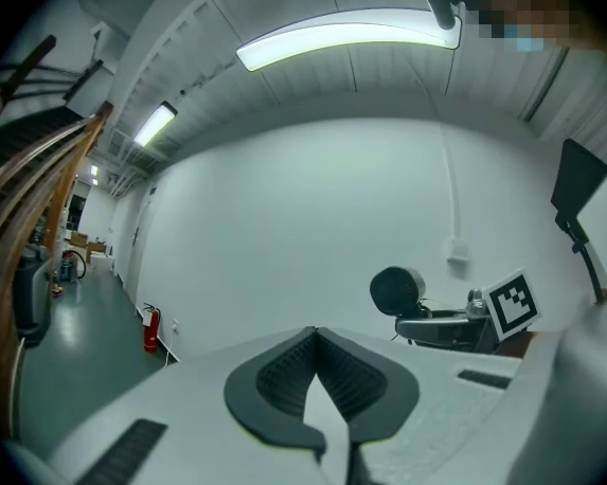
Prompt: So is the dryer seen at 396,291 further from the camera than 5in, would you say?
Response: Yes.

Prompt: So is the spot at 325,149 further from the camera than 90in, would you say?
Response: No.

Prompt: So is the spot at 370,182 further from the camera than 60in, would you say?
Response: No.

